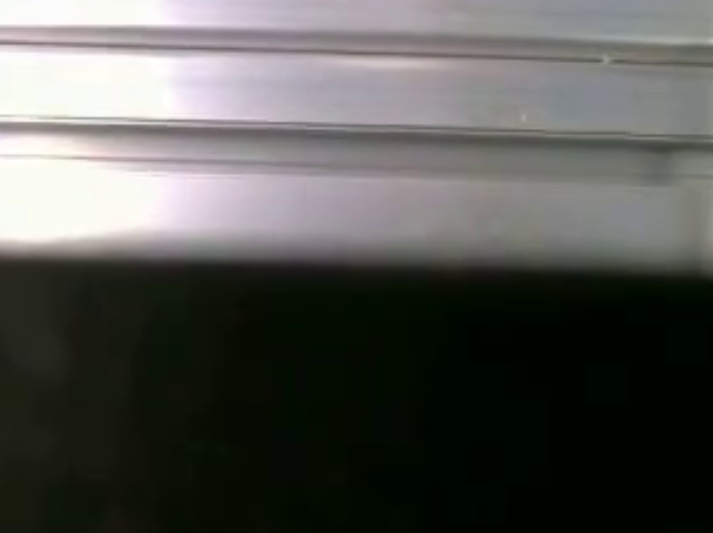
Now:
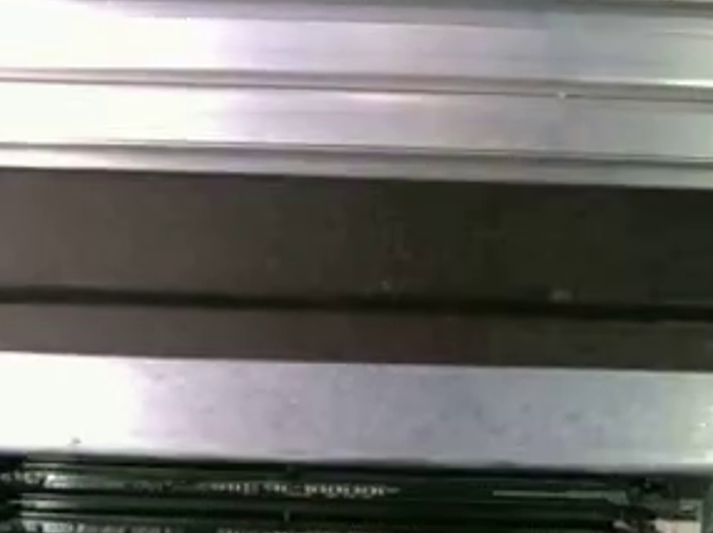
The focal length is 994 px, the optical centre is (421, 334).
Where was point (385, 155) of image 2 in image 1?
[379, 135]
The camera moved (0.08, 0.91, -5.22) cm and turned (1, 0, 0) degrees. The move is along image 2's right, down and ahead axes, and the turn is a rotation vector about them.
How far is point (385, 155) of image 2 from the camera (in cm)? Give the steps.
Same point in image 1: (379, 135)
Lens distortion: small
With the camera's turn undone = (379, 135) rotated by (-1, 0, 0) degrees = (379, 153)
Shift in x = 379 - 385 = -6 px, too small to triangulate
Depth by eye ≈ 24.3 cm
